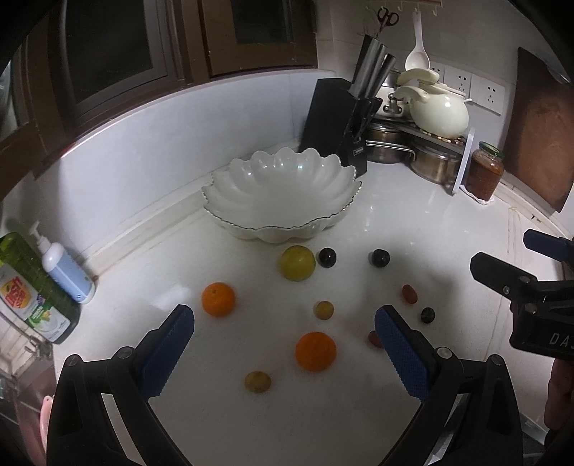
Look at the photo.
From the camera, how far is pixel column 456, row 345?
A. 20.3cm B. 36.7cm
A
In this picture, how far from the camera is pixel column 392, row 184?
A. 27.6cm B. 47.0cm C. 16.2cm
B
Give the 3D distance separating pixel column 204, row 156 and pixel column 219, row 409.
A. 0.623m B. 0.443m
B
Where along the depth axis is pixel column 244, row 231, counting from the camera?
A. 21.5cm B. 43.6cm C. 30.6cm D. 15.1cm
C
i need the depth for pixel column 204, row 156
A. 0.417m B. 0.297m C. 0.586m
A
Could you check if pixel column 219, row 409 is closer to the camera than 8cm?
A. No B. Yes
A
